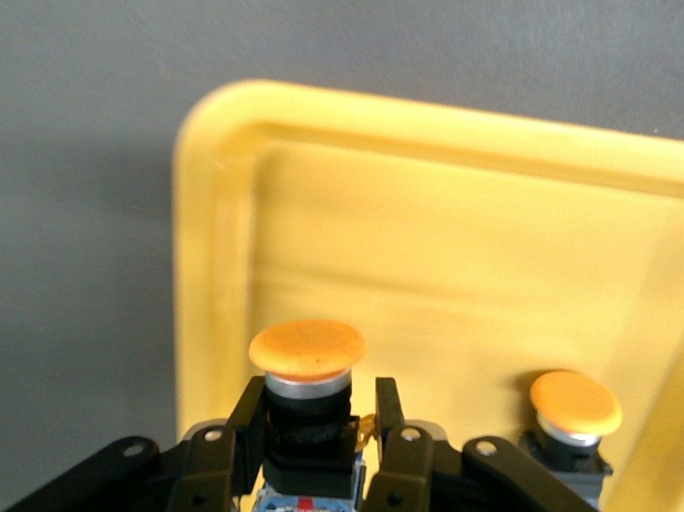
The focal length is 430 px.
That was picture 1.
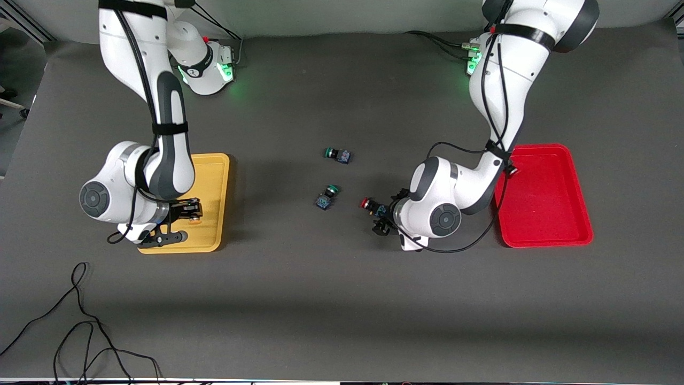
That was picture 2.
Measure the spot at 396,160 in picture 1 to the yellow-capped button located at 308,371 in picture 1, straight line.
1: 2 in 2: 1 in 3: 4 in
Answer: 3
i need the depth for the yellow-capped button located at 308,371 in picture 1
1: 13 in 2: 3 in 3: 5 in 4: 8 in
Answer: 3
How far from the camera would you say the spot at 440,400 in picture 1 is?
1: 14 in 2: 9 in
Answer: 2
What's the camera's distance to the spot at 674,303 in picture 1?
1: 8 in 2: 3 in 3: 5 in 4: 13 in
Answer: 1
